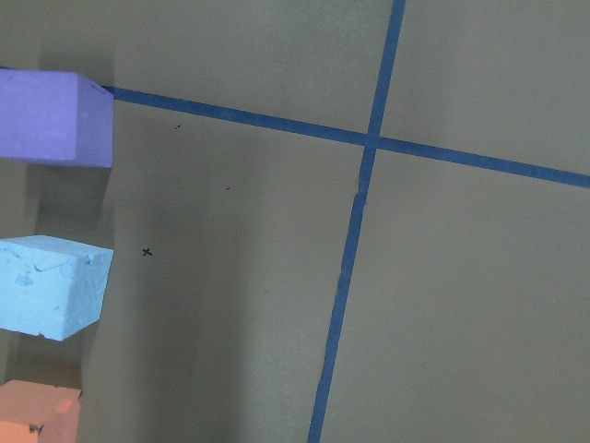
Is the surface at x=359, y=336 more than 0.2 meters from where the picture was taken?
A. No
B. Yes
B.
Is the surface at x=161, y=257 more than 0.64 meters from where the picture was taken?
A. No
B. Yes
A.
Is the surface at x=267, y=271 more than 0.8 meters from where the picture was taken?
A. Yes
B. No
B.
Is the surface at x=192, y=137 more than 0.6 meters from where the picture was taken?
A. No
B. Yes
A.
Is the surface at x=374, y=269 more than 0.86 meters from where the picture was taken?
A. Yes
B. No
B.
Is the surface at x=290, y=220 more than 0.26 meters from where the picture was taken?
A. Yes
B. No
A.
